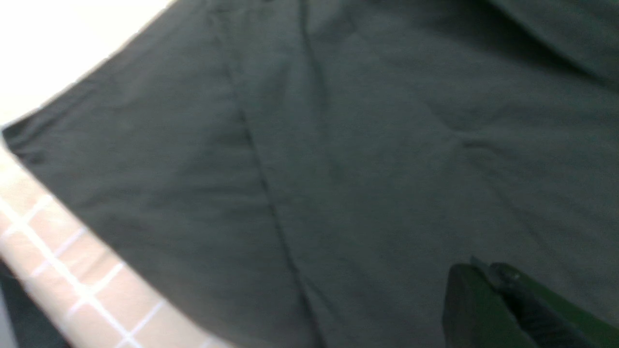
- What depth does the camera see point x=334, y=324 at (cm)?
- It's 32.3 cm away.
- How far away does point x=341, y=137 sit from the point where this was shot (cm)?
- Point x=341, y=137 sits about 38.7 cm away.
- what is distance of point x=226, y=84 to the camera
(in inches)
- About 16.6 in from the camera.
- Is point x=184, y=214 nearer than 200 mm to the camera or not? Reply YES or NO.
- NO.
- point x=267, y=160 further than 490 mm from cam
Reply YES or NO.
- NO.
